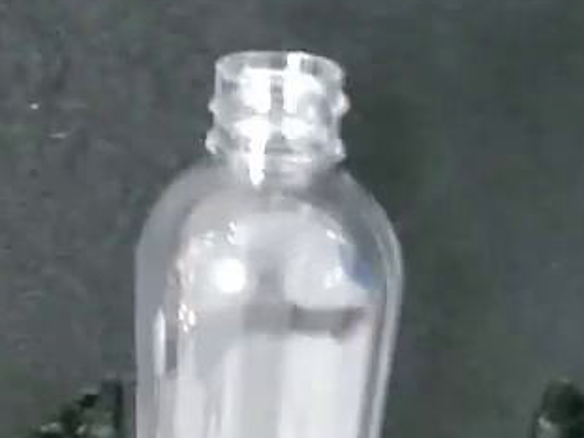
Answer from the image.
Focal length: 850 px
**Question:** Distance of the point at x=554, y=294 relative to the point at x=81, y=108, in cm?
**Answer:** Just about 8.9 centimeters.

**Question:** how far is the point at x=29, y=168 from the point at x=526, y=279 in real life
Answer in cm.
**Answer:** Straight line: 9.0 centimeters.

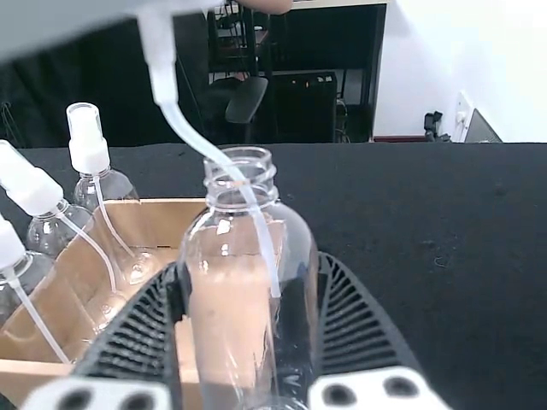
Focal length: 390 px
**Question:** Distance of the point at x=279, y=101 relative to the point at x=499, y=193, in cm?
**Answer:** Just about 169.0 centimeters.

**Question:** how far is the point at x=249, y=194 from the point at x=107, y=131 in real life
Answer in cm.
**Answer:** Straight line: 64.3 centimeters.

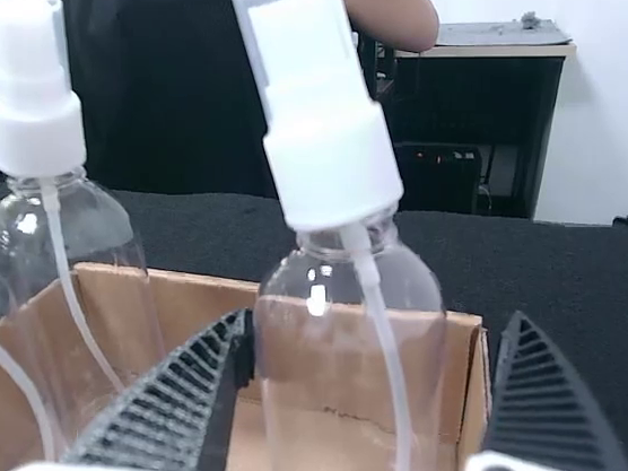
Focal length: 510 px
**Question:** Distance of the point at x=352, y=95 relative to the point at x=184, y=55, in cm?
**Answer:** Just about 47.0 centimeters.

**Question:** how far is the point at x=560, y=34 from the point at x=215, y=198 in real life
Answer in cm.
**Answer:** Straight line: 164.7 centimeters.

